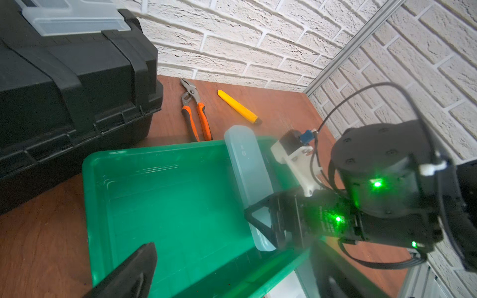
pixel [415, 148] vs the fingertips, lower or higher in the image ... higher
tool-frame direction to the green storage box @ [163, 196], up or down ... down
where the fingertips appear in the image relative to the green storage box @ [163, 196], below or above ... below
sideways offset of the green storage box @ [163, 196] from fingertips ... 12.4 cm left
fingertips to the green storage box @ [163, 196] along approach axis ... 16.5 cm
